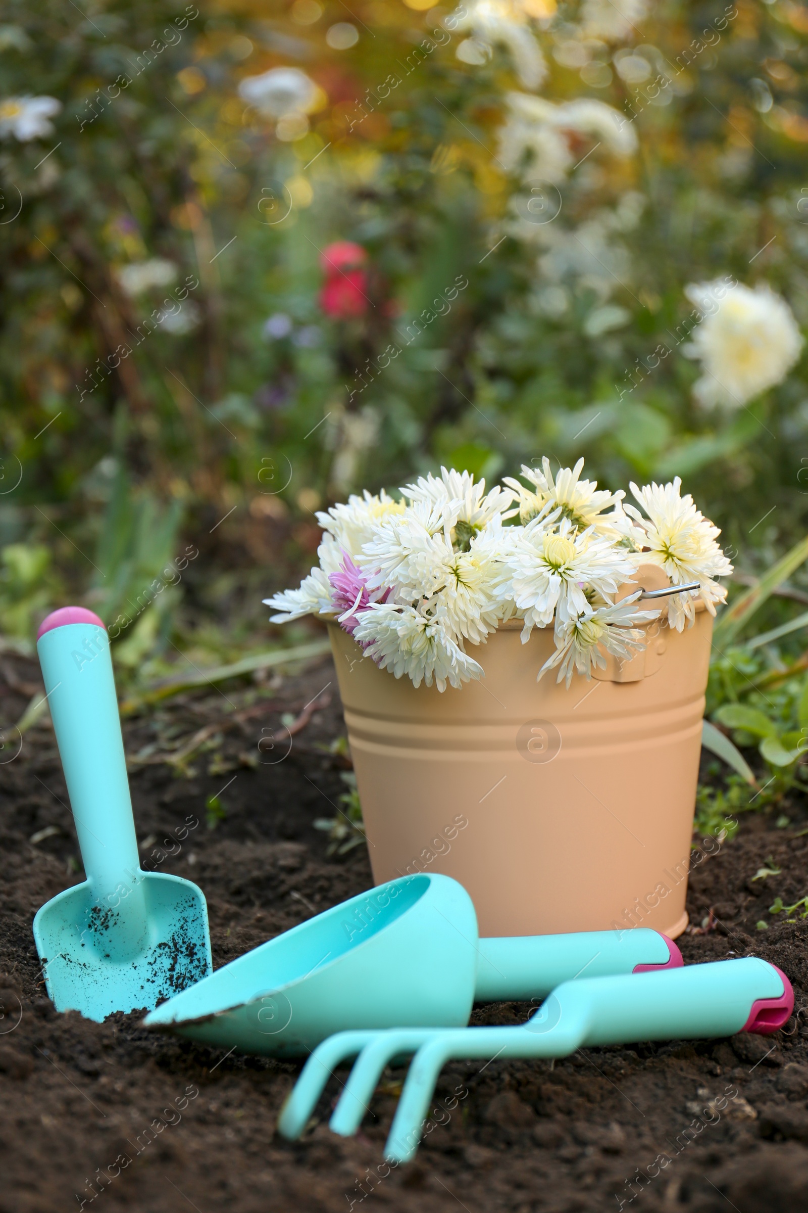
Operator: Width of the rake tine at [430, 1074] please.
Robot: 0.4 inches
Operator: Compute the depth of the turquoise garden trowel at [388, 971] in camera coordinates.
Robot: 23.0 inches
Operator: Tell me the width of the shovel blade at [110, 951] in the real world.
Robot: 3.1 inches
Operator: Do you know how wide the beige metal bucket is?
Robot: 6.4 inches
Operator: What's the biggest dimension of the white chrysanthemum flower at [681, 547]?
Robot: 2.6 inches
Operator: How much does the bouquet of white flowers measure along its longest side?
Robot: 8.3 inches
